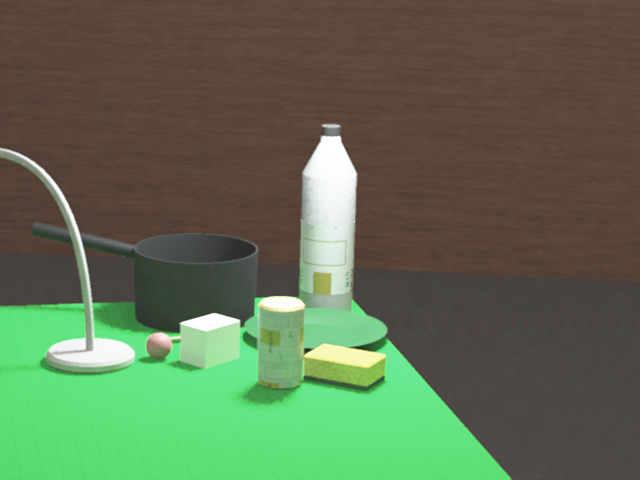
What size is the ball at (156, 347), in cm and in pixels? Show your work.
Actual size ≈ 3.8 cm
Endpoints: (149, 355), (167, 337)
Apparent size = √((167 - 149)² + (355 - 337)²) = 25 px
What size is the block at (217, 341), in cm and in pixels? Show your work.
Actual size ≈ 8.9 cm
Endpoints: (180, 341), (239, 341)
Apparent size = 239 - 180 = 59 px
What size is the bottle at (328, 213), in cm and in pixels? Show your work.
Actual size ≈ 29.8 cm
Endpoints: (325, 307), (331, 124)
Apparent size = √((331 - 325)² + (307 - 124)²) = 183 px
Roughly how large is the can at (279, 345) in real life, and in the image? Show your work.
Actual size ≈ 13.1 cm
Endpoints: (279, 389), (281, 297)
Apparent size = √((281 - 279)² + (389 - 297)²) = 92 px
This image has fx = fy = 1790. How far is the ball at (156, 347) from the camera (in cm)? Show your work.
Distance = focal length × actual size / apparent size = 1790 × 3.8 / 25 = 272.1 cm
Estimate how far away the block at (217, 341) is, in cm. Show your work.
Distance = focal length × actual size / apparent size = 1790 × 8.9 / 59 = 270.0 cm
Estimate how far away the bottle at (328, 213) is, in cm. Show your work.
Distance = focal length × actual size / apparent size = 1790 × 29.8 / 183 = 291.5 cm
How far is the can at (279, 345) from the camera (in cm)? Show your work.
Distance = focal length × actual size / apparent size = 1790 × 13.1 / 92 = 254.9 cm
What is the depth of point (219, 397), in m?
2.515
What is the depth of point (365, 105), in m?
5.944
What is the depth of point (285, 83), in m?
5.946
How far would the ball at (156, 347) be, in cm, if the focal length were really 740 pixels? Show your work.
Distance = focal length × actual size / apparent size = 740 × 3.8 / 25 = 112.5 cm
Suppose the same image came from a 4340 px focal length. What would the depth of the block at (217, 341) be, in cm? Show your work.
Distance = focal length × actual size / apparent size = 4340 × 8.9 / 59 = 654.7 cm
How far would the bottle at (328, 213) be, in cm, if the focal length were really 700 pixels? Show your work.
Distance = focal length × actual size / apparent size = 700 × 29.8 / 183 = 114.0 cm
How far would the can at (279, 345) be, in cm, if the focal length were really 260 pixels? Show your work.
Distance = focal length × actual size / apparent size = 260 × 13.1 / 92 = 37.0 cm
